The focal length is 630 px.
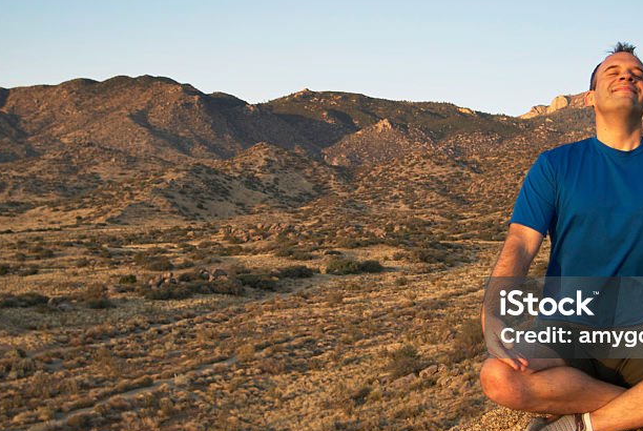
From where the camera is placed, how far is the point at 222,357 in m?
15.8

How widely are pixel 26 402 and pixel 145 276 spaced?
13416 millimetres

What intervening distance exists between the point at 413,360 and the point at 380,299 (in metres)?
8.18

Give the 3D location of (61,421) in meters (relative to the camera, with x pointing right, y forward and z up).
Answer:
(-4.65, 12.01, -3.70)

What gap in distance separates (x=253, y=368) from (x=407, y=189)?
53996 millimetres

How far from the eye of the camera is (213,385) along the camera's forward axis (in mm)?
13752

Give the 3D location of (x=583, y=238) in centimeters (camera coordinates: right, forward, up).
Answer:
(127, 297, -11)

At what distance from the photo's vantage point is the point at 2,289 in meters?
23.5

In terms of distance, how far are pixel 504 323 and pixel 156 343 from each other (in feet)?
52.2

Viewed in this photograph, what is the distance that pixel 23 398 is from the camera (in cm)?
1311

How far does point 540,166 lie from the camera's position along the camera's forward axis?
3.10m

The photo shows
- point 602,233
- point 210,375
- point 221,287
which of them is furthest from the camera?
point 221,287

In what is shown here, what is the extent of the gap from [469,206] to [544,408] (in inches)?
2193

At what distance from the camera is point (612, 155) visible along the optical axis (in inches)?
122

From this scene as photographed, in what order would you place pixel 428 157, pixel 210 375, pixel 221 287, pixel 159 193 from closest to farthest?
pixel 210 375, pixel 221 287, pixel 159 193, pixel 428 157

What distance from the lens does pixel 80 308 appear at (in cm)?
2137

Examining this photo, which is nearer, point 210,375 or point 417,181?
point 210,375

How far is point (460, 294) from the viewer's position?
68.8 ft

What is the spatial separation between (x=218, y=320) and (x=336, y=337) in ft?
16.2

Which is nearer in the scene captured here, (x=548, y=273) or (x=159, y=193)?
(x=548, y=273)

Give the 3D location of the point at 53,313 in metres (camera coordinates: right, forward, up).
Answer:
(-8.26, 20.59, -3.03)

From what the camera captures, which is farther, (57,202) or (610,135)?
(57,202)

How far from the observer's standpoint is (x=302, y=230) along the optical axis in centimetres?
4177
